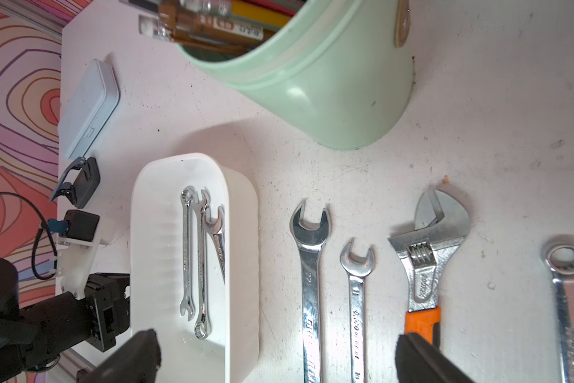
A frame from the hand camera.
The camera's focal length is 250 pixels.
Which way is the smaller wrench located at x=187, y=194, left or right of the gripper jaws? left
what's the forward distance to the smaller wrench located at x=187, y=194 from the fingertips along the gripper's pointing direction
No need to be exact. 26 cm
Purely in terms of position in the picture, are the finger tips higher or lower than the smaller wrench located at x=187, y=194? lower
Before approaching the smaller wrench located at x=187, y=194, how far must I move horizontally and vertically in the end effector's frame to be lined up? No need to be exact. left by 14 cm; down by 5 cm
